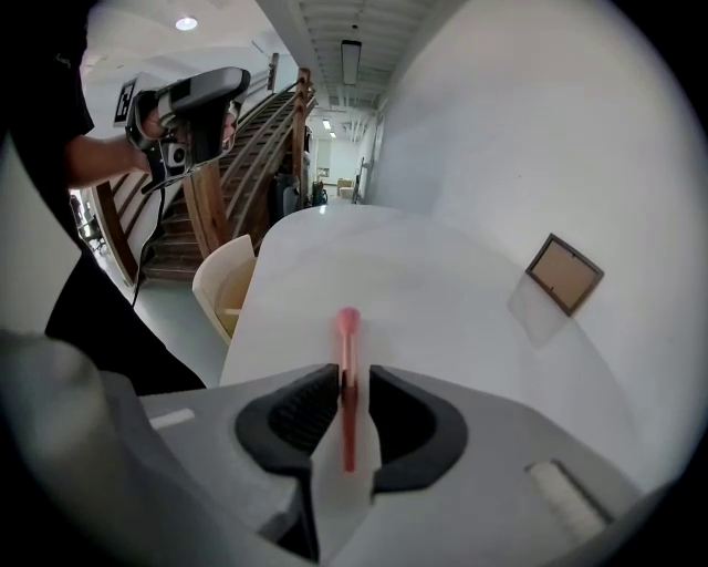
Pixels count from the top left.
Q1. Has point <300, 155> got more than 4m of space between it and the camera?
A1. No

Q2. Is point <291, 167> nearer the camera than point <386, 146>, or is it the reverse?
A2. Point <386, 146>

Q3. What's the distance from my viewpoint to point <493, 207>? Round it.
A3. About 0.4m

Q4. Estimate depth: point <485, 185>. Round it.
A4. About 0.5m

